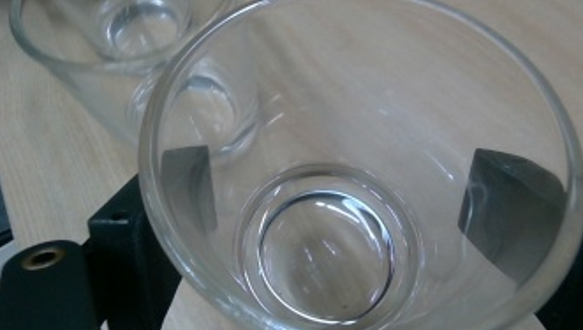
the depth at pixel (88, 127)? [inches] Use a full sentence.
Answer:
Pixel (88, 127) sits 7.9 in from the camera.
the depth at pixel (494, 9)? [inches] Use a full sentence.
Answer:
Pixel (494, 9) sits 9.0 in from the camera.
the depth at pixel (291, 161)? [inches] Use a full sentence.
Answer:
Pixel (291, 161) sits 6.1 in from the camera.
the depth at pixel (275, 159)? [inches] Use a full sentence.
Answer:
Pixel (275, 159) sits 6.0 in from the camera.
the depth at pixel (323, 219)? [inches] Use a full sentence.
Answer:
Pixel (323, 219) sits 6.5 in from the camera.
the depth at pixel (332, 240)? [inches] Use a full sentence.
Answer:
Pixel (332, 240) sits 6.3 in from the camera.
